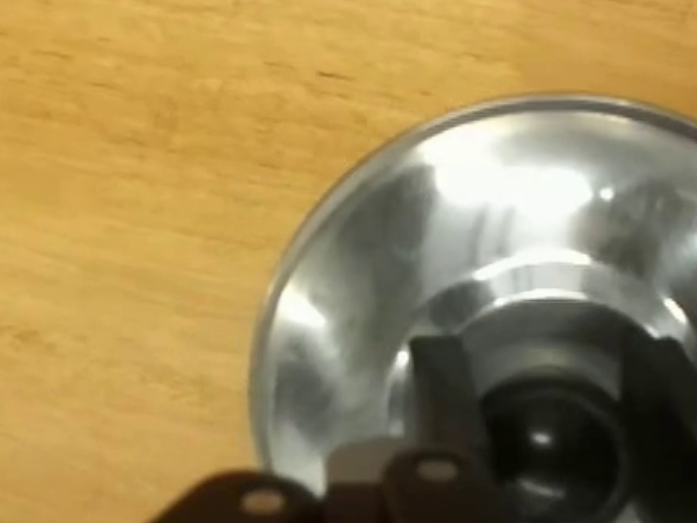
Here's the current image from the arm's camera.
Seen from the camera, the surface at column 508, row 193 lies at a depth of 17.9 centimeters.
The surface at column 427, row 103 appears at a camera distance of 40.5 centimeters.
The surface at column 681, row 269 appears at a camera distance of 17.7 centimeters.
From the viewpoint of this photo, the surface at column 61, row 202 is 42.6 centimeters away.
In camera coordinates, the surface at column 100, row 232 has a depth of 42.7 centimeters.
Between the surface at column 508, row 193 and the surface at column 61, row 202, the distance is 27.8 centimeters.
